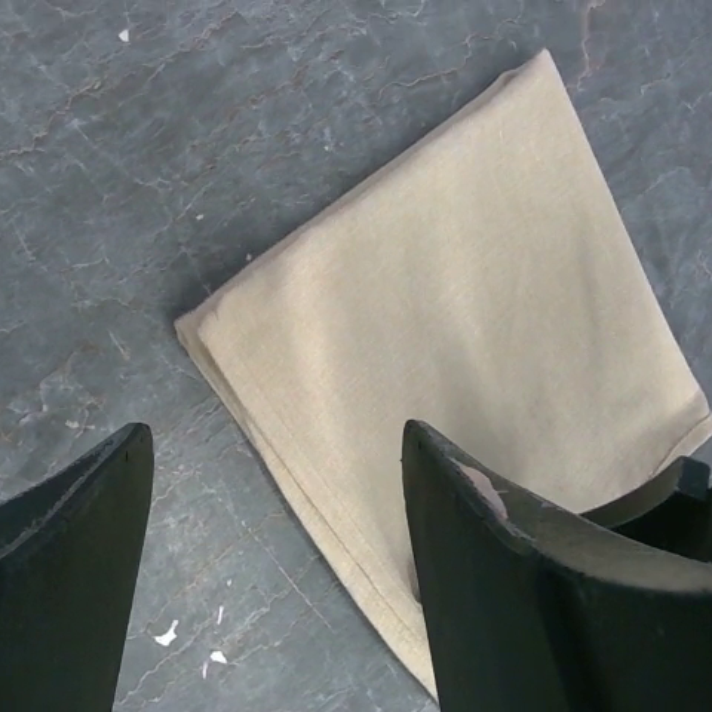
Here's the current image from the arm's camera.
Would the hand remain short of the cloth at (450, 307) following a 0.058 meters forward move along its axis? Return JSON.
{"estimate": true}
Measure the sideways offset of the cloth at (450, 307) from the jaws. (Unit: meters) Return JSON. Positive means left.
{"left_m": -0.086}
